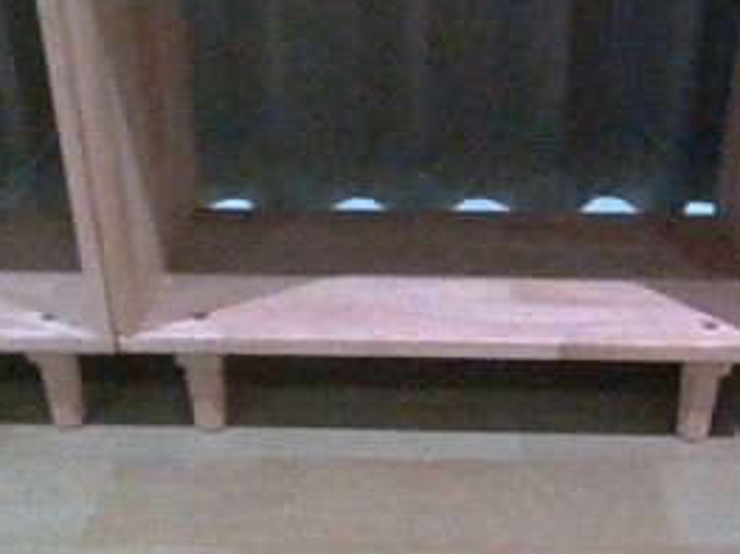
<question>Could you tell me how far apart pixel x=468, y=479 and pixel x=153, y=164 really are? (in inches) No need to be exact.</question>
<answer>It's about 17 in.</answer>
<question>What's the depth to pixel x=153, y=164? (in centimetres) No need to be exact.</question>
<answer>Estimated at 110 cm.</answer>
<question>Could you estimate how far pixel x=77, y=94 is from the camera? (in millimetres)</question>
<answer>It's 954 mm away.</answer>
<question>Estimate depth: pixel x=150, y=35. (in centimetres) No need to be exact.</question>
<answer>Roughly 108 cm.</answer>
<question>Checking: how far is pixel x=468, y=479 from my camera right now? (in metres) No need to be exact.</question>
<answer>It's roughly 0.99 m from the lens.</answer>
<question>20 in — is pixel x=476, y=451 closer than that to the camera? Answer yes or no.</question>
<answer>no</answer>
